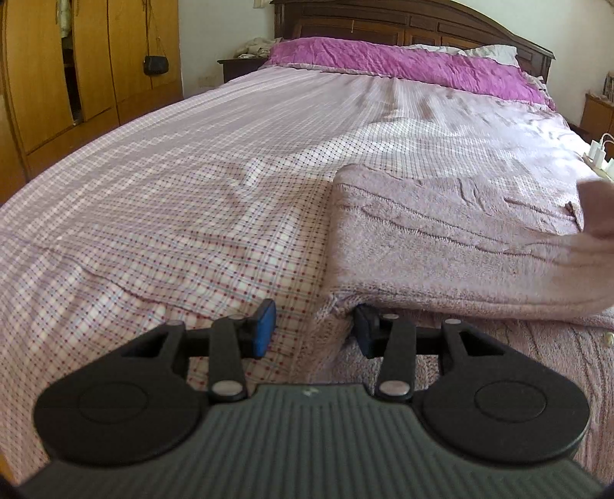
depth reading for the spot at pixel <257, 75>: 1.05 meters
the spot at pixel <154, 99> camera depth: 1.89 meters
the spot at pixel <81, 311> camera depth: 0.15 meters
